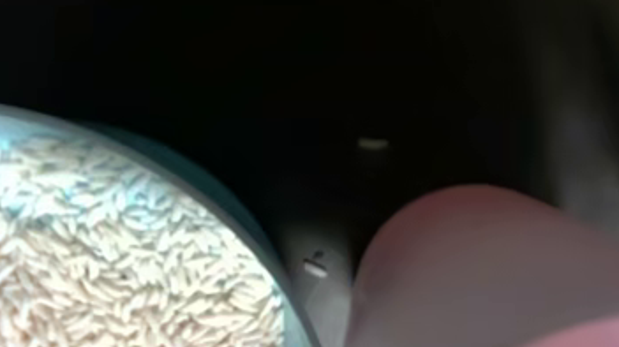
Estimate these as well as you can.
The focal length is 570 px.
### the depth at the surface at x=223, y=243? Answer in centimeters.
Around 13.5 cm.

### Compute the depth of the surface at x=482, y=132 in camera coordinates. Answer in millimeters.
Around 135 mm.

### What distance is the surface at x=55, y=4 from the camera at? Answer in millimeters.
Around 131 mm.

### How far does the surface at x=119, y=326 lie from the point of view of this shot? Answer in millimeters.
Around 132 mm.

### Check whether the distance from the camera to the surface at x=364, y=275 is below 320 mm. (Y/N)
Y.

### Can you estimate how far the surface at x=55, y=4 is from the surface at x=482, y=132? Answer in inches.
Around 3.9 in.

